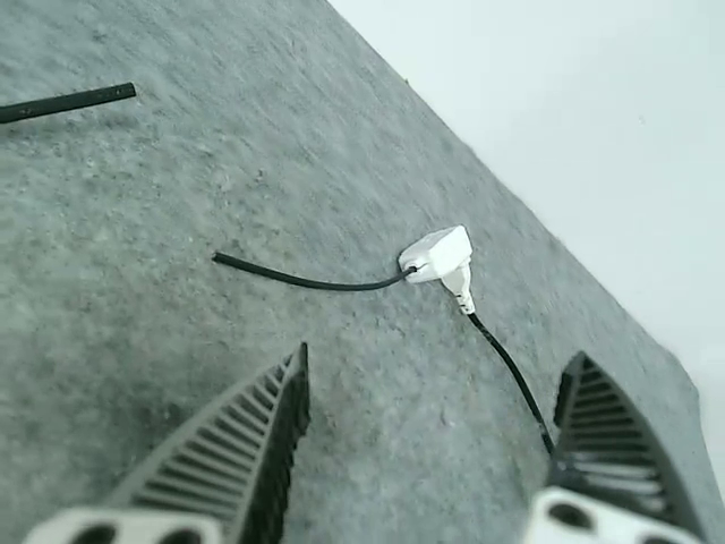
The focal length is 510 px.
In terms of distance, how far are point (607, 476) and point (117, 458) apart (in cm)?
14.6

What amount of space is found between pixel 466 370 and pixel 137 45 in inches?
10.06

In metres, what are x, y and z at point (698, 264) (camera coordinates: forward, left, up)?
(0.557, -0.368, 0.009)

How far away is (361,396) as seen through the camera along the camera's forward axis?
0.251 m

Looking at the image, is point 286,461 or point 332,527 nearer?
point 286,461

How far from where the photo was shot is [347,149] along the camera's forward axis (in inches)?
13.09

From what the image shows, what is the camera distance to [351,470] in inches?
8.96

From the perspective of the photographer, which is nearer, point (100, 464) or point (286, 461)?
point (286, 461)

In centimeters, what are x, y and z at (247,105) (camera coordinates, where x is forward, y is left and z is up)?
(27.9, 6.1, 9.1)

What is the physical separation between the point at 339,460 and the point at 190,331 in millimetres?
86

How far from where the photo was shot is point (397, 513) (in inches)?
9.30

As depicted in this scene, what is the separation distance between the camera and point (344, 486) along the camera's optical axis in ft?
0.727

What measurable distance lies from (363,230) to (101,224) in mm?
153

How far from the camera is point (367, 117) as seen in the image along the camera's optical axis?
0.369m

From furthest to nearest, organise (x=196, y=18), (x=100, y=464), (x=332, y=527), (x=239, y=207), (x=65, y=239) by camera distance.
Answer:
(x=196, y=18) → (x=239, y=207) → (x=332, y=527) → (x=65, y=239) → (x=100, y=464)

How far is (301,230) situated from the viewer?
0.269 m

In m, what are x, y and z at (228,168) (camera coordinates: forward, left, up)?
(0.250, 0.064, 0.051)

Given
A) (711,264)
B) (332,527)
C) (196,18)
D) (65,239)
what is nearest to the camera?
(65,239)

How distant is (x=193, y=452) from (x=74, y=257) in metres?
0.124

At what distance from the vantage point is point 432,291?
0.335 meters

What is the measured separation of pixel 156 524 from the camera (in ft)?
0.233

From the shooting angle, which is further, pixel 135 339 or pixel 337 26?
pixel 337 26

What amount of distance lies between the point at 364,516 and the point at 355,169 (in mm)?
203
